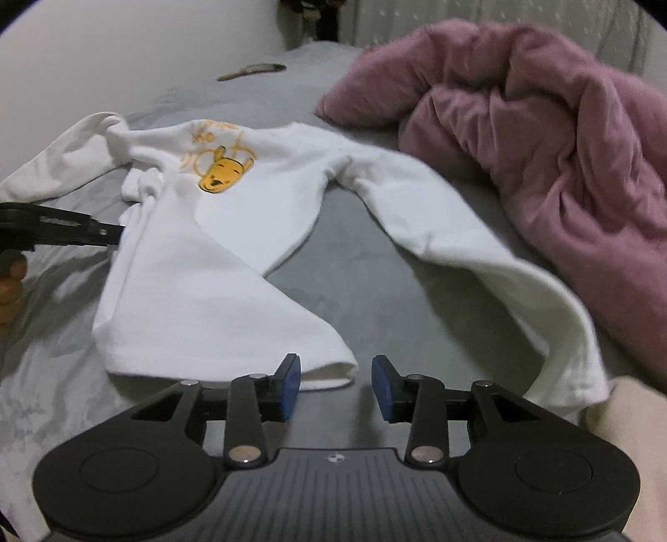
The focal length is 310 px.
- Determine whether the sweatshirt near (187, 283) is positioned farther from the camera than the spot at (517, 316). Answer yes or no.
- No
- Determine whether the spot at (458, 179) is positioned farther from the camera than the spot at (204, 228). Answer yes or no.
- Yes
- Determine whether the spot at (276, 483) is positioned farther from the camera than the spot at (305, 425). Answer yes or no.
- No
- Report the depth value at the spot at (488, 293). Answer in a sentence.
- The spot at (488, 293) sits 23.0 cm from the camera.
- Estimate depth: the spot at (541, 214). Answer in a sentence.
- Seen from the camera, the spot at (541, 214) lies at a depth of 22.1 cm.
